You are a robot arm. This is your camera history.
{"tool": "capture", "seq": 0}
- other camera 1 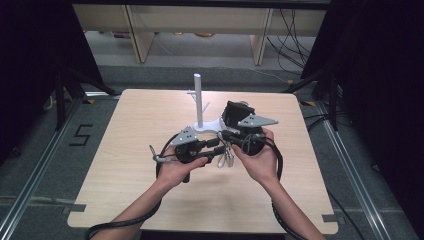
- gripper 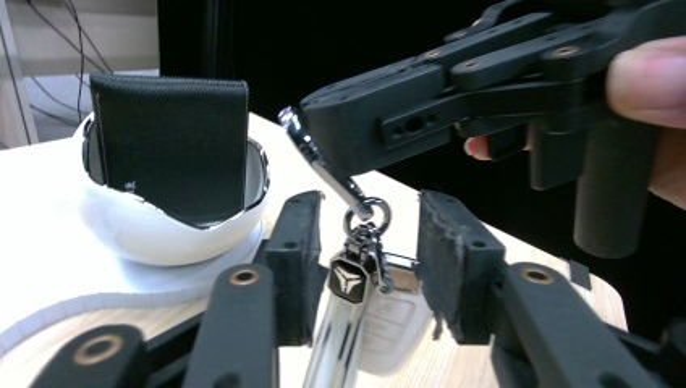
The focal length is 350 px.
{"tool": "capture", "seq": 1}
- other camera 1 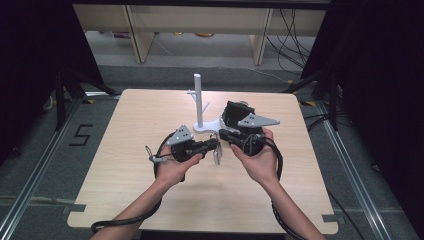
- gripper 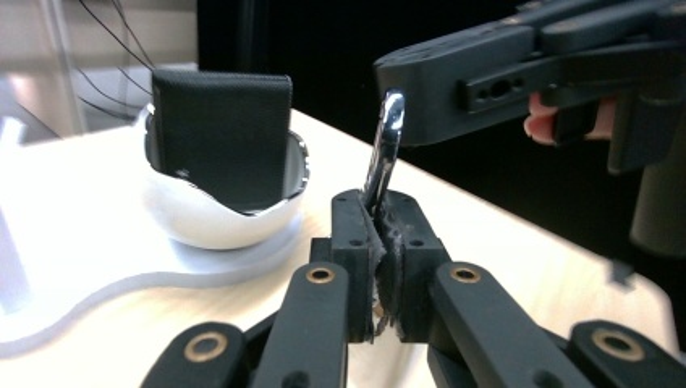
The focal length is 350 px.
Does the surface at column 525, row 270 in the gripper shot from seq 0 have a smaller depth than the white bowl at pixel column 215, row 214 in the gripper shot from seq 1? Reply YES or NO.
YES
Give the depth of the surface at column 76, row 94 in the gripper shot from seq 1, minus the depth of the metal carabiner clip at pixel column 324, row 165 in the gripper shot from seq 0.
1257 millimeters
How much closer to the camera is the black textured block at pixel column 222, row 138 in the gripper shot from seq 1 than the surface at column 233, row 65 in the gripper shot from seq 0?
991 millimeters
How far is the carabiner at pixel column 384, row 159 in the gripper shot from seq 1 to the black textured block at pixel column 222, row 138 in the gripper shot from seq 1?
approximately 199 millimeters
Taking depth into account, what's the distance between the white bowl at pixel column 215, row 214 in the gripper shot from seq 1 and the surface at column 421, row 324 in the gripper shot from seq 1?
approximately 177 millimeters
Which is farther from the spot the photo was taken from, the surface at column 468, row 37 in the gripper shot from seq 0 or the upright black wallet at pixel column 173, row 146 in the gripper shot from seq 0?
the upright black wallet at pixel column 173, row 146 in the gripper shot from seq 0
